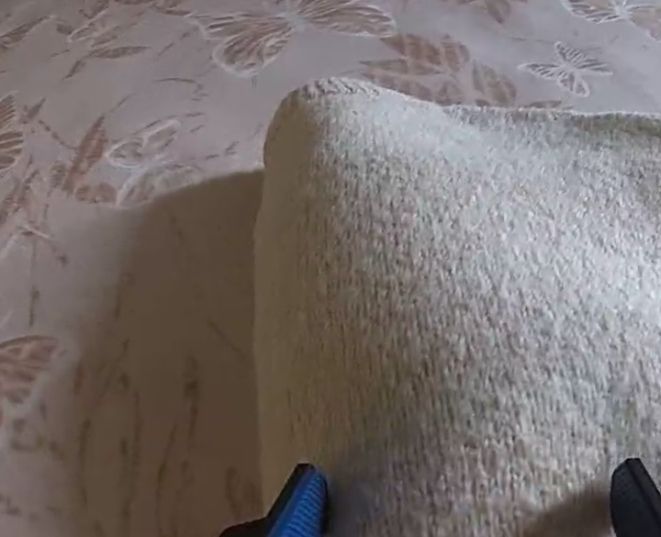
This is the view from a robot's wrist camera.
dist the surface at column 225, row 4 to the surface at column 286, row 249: 34.0 cm
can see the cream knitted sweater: yes
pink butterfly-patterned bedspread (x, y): column 11, row 240
